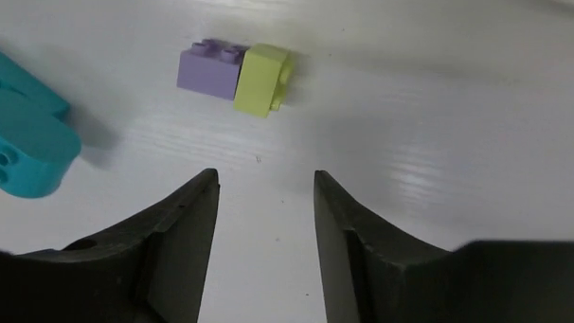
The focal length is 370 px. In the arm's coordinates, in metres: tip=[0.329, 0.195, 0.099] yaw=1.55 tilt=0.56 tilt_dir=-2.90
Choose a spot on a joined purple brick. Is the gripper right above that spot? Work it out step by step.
Joined purple brick: pixel (208, 70)
Going straight down, the gripper lands at: (292, 118)
Gap right in the picture ≈ -0.040 m
Gap up in the picture ≈ 0.034 m
Picture right, in the arm's axes = (cos(yaw), sin(yaw)) = (cos(1.55), sin(1.55)) = (0.021, 1.000)
Picture up, in the arm's axes = (-sin(yaw), cos(yaw)) = (-1.000, 0.021)
Move = gap right × picture right + gap up × picture up = -0.040 × (0.021, 1.000) + 0.034 × (-1.000, 0.021) = (-0.035, -0.039) m
Target = tip + move = (0.329, 0.195) + (-0.035, -0.039) = (0.294, 0.156) m
Distance to move = √((-0.035)² + (-0.039)²) = 0.052 m
Lined up (within 0.02 m)? 0.052 ≥ 0.02, so no
